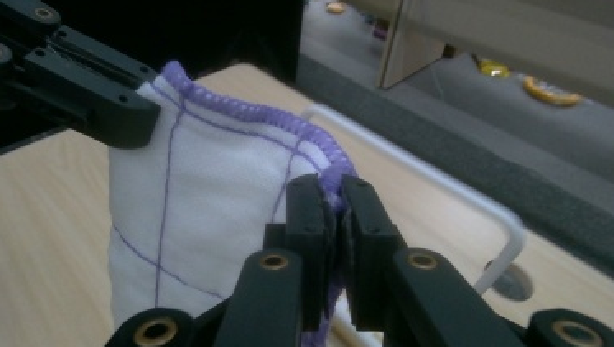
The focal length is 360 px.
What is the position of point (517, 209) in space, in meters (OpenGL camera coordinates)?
(0.750, -0.130, -1.300)

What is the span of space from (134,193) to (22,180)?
428 mm

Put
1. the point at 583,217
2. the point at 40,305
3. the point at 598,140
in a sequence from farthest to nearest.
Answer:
the point at 598,140 → the point at 583,217 → the point at 40,305

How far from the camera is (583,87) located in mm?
1274

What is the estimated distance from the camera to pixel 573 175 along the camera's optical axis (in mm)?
1457

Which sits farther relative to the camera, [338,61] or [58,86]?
[338,61]

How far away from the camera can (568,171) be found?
4.809 feet

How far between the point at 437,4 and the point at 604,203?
3.250 ft

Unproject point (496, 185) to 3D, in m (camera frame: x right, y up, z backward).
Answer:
(0.716, -0.044, -1.382)

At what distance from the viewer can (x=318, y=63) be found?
6.437 ft

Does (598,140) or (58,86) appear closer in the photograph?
(58,86)

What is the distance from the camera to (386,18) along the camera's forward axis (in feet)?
5.468

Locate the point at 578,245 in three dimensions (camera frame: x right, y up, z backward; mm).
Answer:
(895, -239, -1206)

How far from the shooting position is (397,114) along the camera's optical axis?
1.662 m

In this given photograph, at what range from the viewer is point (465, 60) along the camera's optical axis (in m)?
2.095

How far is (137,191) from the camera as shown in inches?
4.68

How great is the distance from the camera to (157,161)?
116mm

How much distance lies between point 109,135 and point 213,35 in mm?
1434

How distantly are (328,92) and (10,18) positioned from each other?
1.687 m

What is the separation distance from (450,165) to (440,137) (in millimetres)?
173

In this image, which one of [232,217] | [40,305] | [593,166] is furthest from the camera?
[593,166]

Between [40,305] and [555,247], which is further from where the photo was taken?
[555,247]
